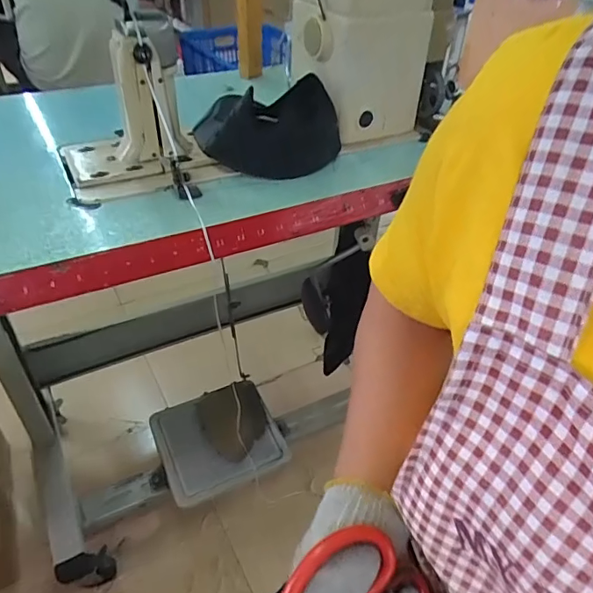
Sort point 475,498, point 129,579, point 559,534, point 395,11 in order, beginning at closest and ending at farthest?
point 559,534 → point 475,498 → point 395,11 → point 129,579

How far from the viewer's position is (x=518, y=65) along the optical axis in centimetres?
21.1

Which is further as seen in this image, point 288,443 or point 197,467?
point 288,443

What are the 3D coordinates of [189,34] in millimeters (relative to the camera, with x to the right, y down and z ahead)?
(-412, -1011, 1925)

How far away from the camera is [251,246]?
59.1 centimetres

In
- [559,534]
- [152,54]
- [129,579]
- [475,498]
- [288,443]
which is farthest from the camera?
[288,443]

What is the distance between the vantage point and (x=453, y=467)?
228 mm

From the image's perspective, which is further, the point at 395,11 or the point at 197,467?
the point at 197,467

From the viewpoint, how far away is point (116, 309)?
1020 mm

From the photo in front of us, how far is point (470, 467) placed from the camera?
221mm

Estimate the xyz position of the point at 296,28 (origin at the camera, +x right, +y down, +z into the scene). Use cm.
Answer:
(0.1, -38.2, 71.1)

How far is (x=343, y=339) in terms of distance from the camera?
0.93 meters

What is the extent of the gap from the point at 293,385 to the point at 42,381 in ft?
2.01

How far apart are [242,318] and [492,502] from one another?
1.04 metres

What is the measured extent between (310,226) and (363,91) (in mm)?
228

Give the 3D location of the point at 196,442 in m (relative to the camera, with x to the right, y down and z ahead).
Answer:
(-0.209, 0.307, 1.047)

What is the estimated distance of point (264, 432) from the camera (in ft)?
3.69

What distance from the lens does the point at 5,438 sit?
1.09m

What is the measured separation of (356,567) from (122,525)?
0.89 m

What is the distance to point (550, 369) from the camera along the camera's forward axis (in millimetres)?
193

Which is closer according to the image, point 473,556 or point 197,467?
point 473,556

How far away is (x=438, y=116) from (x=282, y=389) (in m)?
0.81

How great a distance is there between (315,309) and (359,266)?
0.11 meters
